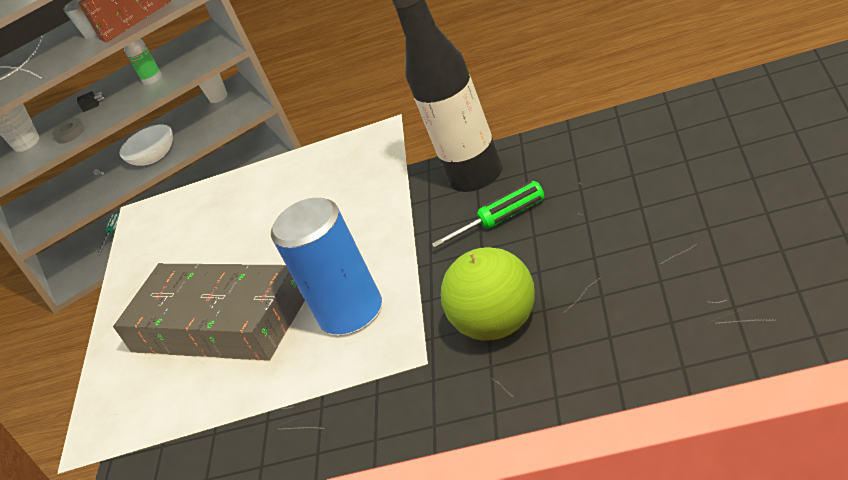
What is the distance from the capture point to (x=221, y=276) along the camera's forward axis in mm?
1132

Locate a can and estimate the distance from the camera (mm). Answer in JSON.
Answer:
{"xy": [326, 265], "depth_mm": 1007}

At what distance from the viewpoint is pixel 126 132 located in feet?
10.629

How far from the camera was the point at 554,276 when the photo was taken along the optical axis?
3.380 ft

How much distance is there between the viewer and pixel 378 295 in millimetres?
1069

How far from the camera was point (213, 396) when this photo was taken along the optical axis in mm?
1060

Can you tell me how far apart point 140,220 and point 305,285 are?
399 millimetres

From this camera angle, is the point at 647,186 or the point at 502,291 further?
the point at 647,186

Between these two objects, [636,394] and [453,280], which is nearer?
[636,394]

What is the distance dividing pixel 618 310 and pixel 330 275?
25.7 centimetres

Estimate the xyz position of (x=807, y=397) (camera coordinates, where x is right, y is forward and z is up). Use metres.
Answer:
(0.147, 0.431, -0.060)

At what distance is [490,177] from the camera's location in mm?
1165

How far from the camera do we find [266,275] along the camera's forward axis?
3.635 ft

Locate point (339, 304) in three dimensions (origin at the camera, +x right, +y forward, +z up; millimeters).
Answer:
(-78, 1035, -59)

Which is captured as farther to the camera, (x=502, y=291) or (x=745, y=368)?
(x=502, y=291)

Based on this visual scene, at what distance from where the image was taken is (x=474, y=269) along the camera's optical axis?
0.956 meters

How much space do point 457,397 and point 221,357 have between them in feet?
0.875

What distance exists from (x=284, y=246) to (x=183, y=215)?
363mm
